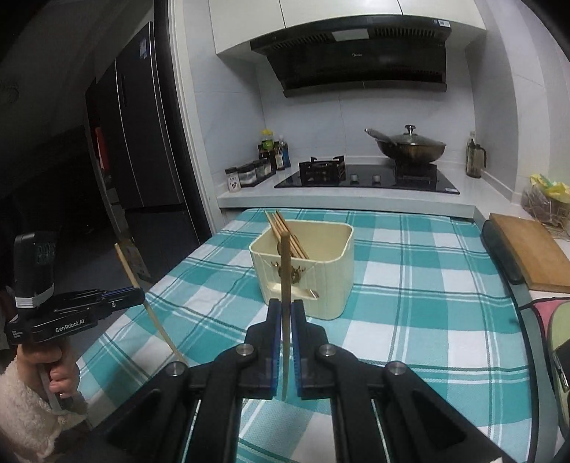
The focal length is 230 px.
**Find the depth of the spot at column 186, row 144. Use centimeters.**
83.0 cm, roughly.

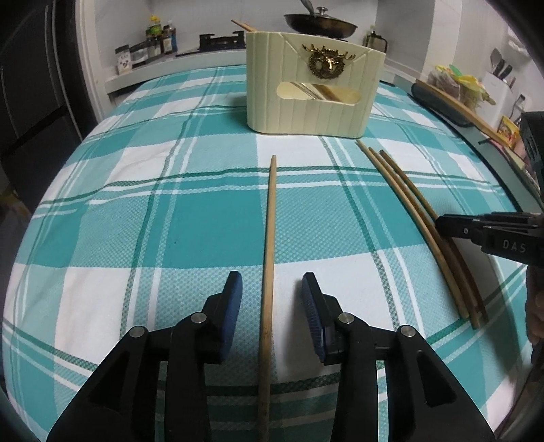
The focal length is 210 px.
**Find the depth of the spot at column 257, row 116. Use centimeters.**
22.1 cm, roughly.

